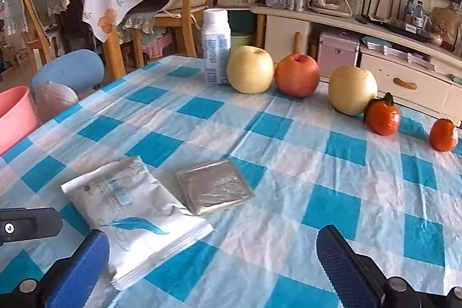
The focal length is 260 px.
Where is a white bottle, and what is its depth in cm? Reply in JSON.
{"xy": [214, 29], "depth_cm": 39.2}
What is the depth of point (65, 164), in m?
0.305
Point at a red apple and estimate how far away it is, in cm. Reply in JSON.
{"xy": [296, 73], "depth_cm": 37.8}
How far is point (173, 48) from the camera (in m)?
1.964
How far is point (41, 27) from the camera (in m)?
1.365
